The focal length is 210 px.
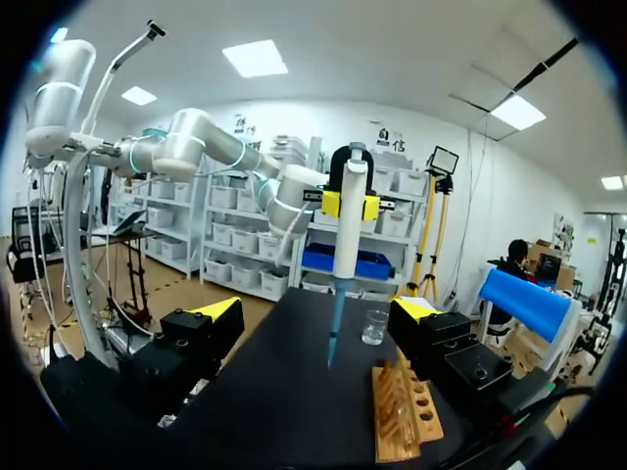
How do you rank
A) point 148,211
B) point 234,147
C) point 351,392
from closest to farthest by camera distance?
point 351,392 → point 234,147 → point 148,211

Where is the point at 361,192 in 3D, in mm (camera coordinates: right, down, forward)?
(44, -37, 204)

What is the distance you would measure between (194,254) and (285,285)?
1.364m

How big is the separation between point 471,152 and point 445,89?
1072 mm

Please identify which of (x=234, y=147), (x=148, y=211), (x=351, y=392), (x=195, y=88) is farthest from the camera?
(x=148, y=211)

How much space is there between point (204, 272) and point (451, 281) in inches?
125.12

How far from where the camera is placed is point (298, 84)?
7.008 ft

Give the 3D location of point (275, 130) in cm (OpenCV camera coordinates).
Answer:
(-56.1, -131.5, 251.8)

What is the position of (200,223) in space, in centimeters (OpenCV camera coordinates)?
(-157.8, -6.7, 246.9)

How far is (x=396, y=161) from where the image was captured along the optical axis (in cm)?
230.7

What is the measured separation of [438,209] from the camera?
2247 millimetres

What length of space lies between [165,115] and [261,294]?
3.943m

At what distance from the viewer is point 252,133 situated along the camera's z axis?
256.5 centimetres

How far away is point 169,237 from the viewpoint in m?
2.626

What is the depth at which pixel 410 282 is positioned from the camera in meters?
1.769

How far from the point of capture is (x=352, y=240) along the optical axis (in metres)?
0.210

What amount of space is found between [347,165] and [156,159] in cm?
50.9

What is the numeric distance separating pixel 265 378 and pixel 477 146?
10.966 ft

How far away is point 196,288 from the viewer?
207.2 centimetres

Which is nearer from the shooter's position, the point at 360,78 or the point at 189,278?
the point at 360,78

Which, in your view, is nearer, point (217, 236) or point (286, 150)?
point (286, 150)

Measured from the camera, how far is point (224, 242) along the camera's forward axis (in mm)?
2204

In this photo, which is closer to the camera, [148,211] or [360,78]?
[360,78]
